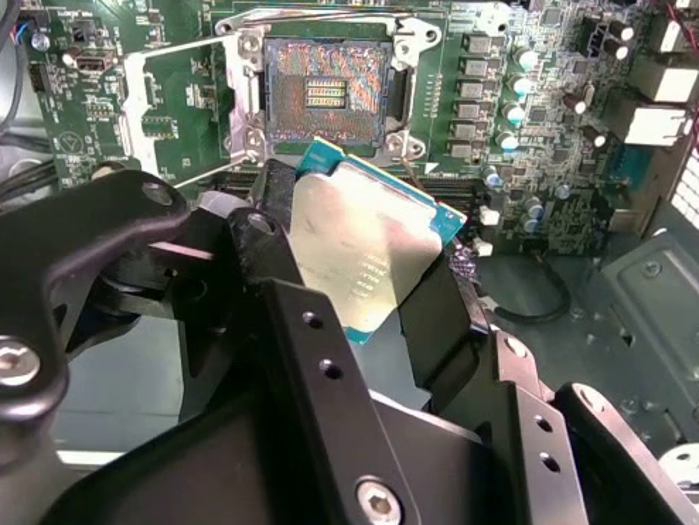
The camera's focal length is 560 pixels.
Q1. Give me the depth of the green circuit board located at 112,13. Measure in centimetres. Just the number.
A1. 24.8

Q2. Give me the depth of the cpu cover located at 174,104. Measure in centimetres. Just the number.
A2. 27.3

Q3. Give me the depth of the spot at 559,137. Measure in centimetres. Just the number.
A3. 28.9

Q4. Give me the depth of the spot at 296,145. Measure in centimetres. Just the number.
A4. 28.4

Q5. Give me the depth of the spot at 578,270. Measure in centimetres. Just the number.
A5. 31.7

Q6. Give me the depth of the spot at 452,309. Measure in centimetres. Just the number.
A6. 13.3

